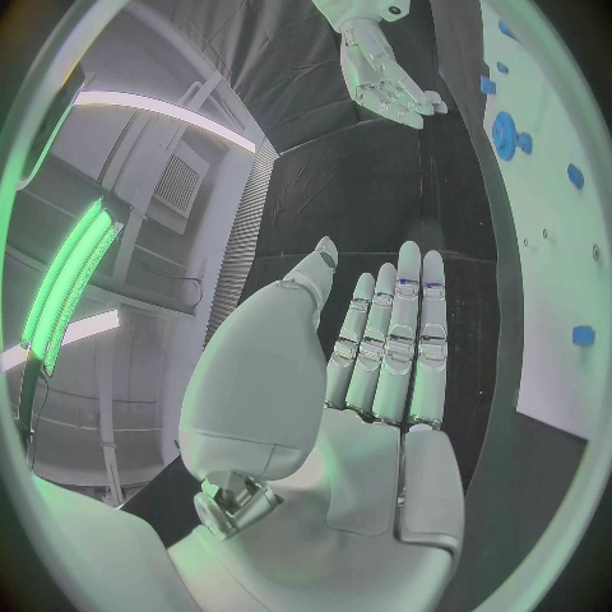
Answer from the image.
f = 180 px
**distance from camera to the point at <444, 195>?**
Approximately 61 cm.

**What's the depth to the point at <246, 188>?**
It's 155 cm away.

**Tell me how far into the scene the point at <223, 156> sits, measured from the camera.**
I'd estimate 202 cm.

